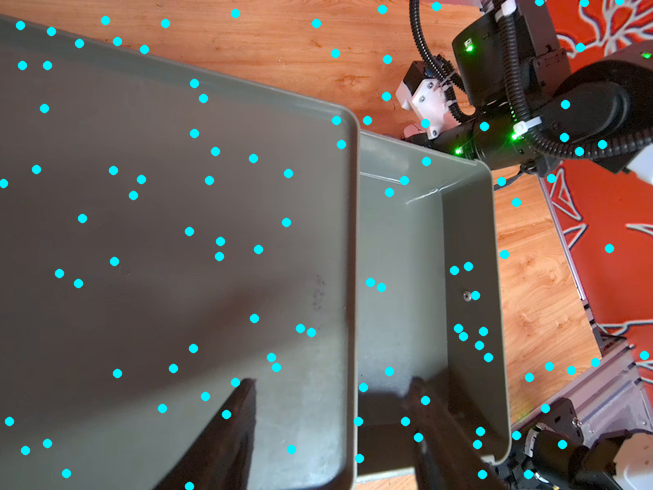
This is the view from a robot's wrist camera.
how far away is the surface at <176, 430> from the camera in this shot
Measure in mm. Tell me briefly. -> 122 mm from the camera.
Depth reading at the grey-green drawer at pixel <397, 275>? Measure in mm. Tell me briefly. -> I'd estimate 231 mm.
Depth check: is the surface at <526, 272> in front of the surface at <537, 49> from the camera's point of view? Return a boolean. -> false
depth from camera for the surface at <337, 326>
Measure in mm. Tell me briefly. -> Depth: 150 mm.
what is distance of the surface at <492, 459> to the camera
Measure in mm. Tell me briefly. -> Depth: 178 mm.
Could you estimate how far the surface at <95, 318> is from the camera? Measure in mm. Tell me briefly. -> The depth is 119 mm.
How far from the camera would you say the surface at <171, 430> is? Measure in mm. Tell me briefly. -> It's about 122 mm away.
